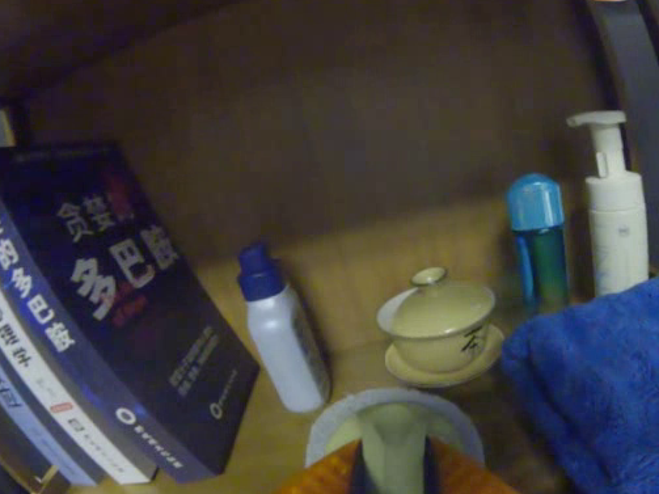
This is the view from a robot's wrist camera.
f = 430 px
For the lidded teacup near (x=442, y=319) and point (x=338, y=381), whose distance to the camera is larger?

point (x=338, y=381)

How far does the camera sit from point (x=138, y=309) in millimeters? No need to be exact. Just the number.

245

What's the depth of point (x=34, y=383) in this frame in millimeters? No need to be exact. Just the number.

204

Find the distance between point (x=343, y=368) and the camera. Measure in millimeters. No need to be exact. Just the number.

321

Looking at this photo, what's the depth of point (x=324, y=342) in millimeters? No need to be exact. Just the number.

357

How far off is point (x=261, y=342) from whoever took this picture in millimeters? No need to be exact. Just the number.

259

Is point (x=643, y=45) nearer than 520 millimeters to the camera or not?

yes

